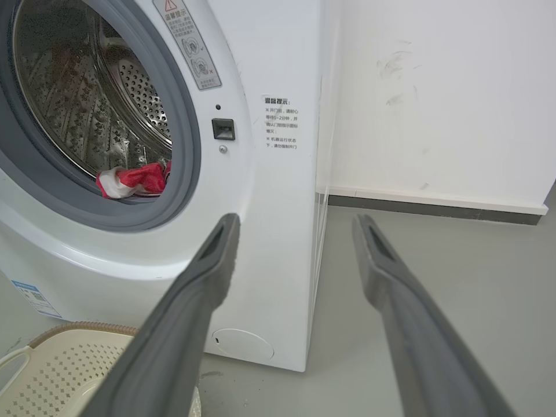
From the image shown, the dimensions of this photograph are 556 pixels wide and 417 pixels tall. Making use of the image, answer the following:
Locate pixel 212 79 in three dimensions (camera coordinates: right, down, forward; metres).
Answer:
(-0.062, -0.123, 0.270)

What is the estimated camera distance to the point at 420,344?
0.063 meters

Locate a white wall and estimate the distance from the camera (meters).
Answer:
(443, 87), 0.713 meters

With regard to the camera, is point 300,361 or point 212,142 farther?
point 300,361

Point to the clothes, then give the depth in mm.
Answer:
[132,179], 473 mm

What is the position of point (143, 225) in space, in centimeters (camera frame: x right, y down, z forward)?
(-19.0, 2.4, 40.9)

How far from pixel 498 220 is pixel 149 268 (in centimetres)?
101.4

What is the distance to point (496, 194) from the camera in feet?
2.731

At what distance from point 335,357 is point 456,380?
59.2 cm

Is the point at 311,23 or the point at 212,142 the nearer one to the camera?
the point at 311,23

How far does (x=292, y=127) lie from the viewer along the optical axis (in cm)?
25.8

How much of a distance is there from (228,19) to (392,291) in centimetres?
23.3

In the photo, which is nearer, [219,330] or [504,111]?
[219,330]

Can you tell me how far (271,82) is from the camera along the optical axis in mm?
239

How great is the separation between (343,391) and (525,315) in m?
0.471

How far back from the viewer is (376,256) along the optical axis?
87 mm

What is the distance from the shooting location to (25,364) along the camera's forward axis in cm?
44.7

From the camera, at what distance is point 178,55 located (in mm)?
264

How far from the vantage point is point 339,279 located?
74.1 cm
